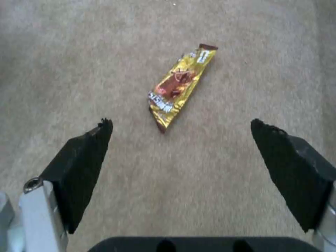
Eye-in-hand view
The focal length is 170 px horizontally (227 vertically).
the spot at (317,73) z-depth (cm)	40.5
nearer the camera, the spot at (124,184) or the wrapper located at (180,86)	spot at (124,184)
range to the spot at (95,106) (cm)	34.6
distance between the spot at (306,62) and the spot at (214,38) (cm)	23.1
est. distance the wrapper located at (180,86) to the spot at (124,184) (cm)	18.5
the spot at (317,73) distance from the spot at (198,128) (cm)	32.4
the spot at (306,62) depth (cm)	41.9
